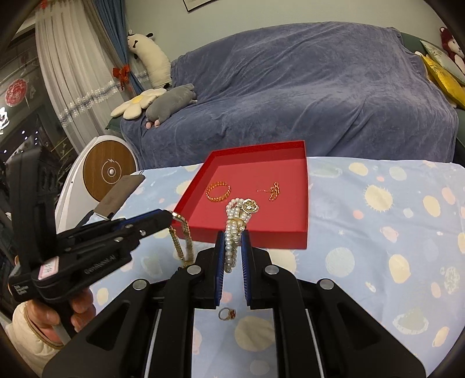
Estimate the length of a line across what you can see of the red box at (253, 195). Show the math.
True size ≈ 25.1 cm
Opposite edges: (183, 195), (308, 195)
Size in the image = 308 - 183 = 125 px
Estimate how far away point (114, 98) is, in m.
1.277
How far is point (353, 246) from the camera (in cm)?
21.3
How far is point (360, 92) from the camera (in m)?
0.626
